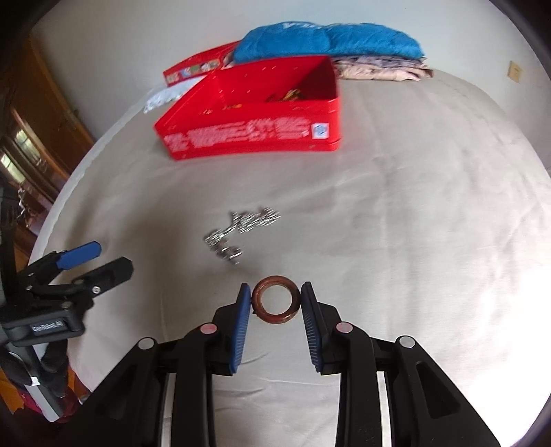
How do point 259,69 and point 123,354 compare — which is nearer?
point 123,354

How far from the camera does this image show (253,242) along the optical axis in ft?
0.622

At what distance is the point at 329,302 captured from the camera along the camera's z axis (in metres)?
0.152

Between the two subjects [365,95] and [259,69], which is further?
[259,69]

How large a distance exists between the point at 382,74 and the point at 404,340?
49.2 cm

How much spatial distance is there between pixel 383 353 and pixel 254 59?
23.18 inches

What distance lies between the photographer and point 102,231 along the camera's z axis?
0.250m

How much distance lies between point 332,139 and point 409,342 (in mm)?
217

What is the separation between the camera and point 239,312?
0.302ft

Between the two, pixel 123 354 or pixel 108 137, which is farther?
pixel 108 137

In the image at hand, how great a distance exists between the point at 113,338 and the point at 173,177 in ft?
0.740

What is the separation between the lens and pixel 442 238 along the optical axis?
15.4 centimetres

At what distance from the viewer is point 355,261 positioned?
163mm

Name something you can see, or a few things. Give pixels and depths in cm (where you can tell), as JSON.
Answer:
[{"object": "folded blue towel", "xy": [327, 41]}, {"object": "brown bangle", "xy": [276, 304]}, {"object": "open red tin box", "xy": [251, 134], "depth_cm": 23.1}, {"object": "beige bedsheet", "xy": [430, 224], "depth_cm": 16.4}, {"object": "tangled silver chain", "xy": [241, 229]}]

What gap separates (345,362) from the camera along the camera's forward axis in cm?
6.4

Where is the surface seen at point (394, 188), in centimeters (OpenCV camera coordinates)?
(12.3, -4.7, 19.0)

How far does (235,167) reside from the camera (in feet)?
0.811

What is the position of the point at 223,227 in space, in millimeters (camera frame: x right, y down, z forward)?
(-51, -7, 204)
